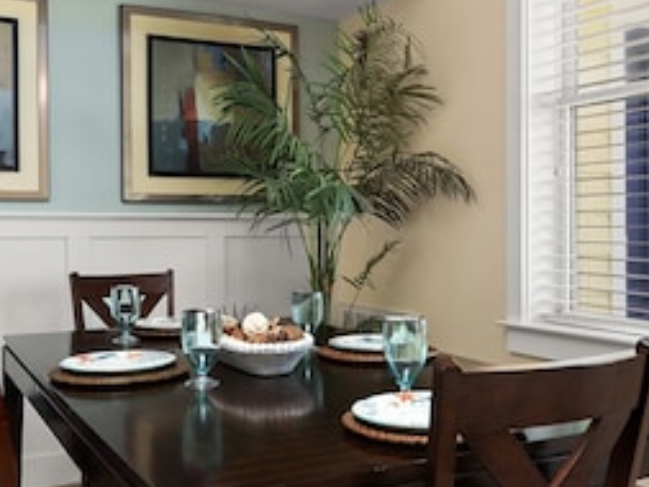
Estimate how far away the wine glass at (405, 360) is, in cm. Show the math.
Opposite edges: (402, 314), (407, 396)
True size: about 16.2 cm
Size in the image = sqrt((407 - 402)^2 + (396 - 314)^2) = 82 px
Focal length: about 840 px
Depth = focal length * true size / size in the image = 840 * 16.2 / 82 = 166.0 cm
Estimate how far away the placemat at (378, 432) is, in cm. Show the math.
Opposite edges: (340, 420), (426, 445)
True size: about 14.8 cm
Size in the image = sqrt((426 - 340)^2 + (445 - 420)^2) = 90 px
Depth = focal length * true size / size in the image = 840 * 14.8 / 90 = 138.1 cm
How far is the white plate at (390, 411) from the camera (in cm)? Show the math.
Opposite edges: (350, 408), (431, 412)
True size: about 14.5 cm
Size in the image = sqrt((431 - 350)^2 + (412 - 408)^2) = 81 px
Depth = focal length * true size / size in the image = 840 * 14.5 / 81 = 150.4 cm
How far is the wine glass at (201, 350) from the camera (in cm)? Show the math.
Opposite edges: (201, 308), (201, 391)
True size: about 18.1 cm
Size in the image = 391 - 308 = 83 px
Depth = focal length * true size / size in the image = 840 * 18.1 / 83 = 183.2 cm
